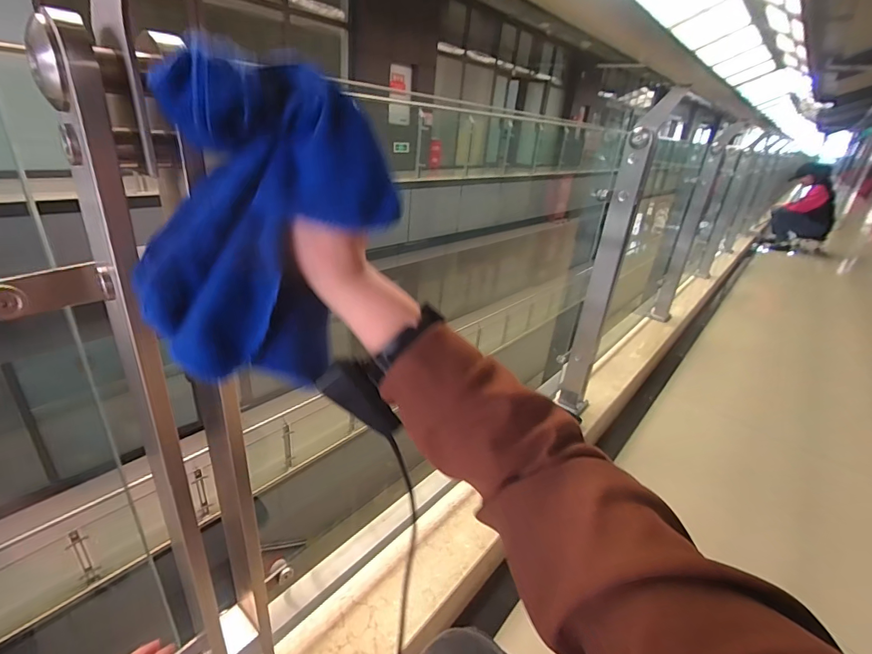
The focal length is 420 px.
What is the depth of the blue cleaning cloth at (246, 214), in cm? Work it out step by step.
Endpoints: (205, 45), (205, 381)
Physical size: about 22.5 cm
Size in the image = 381 - 45 = 336 px
Depth = focal length * physical size / size in the image = 420 * 22.5 / 336 = 28.1 cm
